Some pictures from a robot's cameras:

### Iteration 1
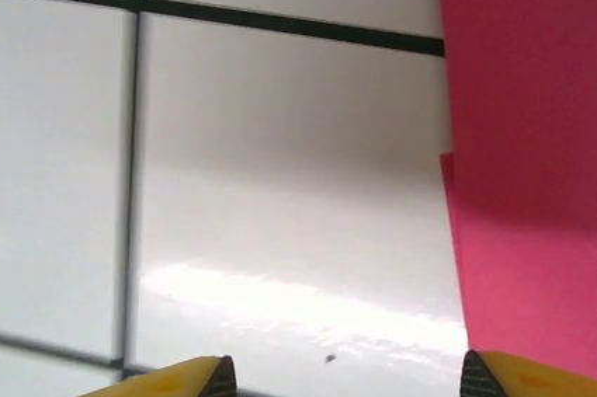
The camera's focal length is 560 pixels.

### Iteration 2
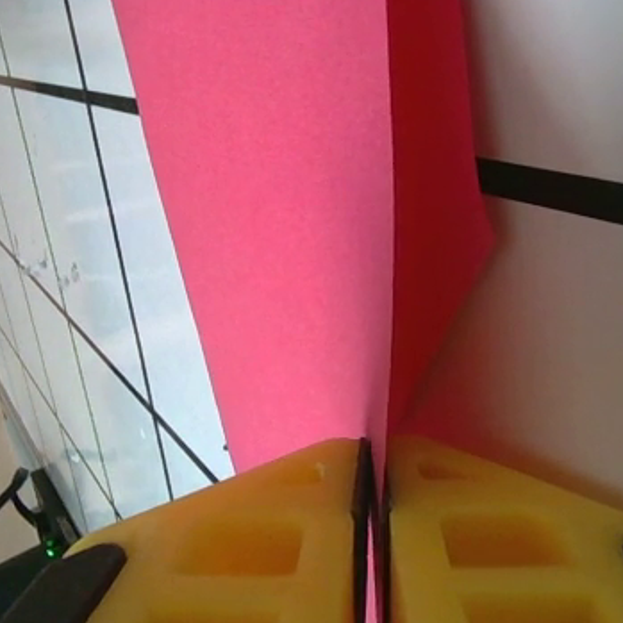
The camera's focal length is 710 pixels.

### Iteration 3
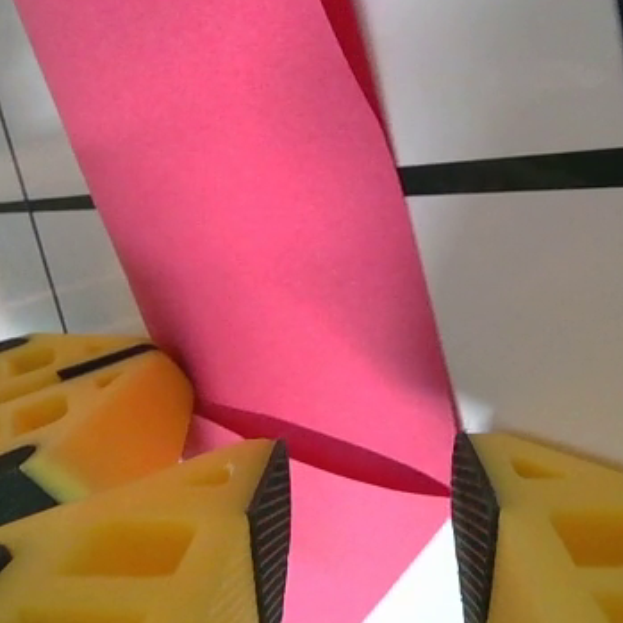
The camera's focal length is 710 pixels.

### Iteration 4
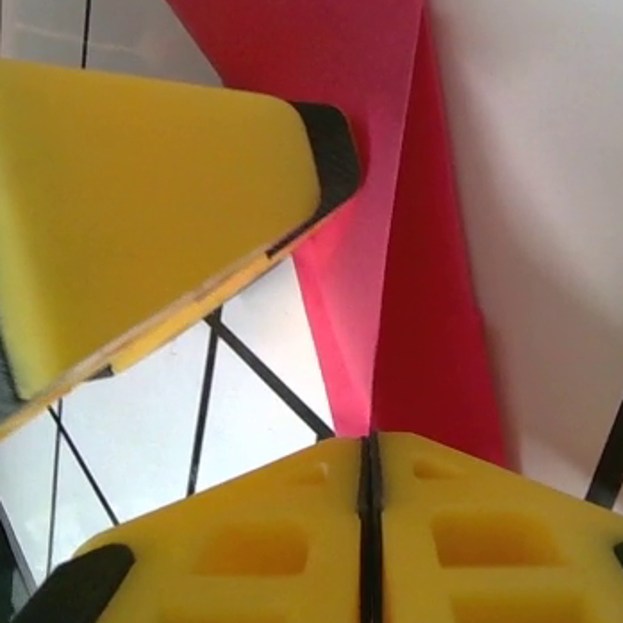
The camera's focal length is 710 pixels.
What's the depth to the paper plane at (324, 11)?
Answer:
Roughly 0.126m.
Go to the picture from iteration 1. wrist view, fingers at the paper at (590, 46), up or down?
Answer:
Direction: up.
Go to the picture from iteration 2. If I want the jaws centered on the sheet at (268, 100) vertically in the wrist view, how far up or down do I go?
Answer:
Moving 0.040m up aligns it.
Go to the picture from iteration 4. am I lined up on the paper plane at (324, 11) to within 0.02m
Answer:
no
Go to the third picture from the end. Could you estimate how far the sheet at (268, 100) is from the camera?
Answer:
I'd estimate 0.105m.
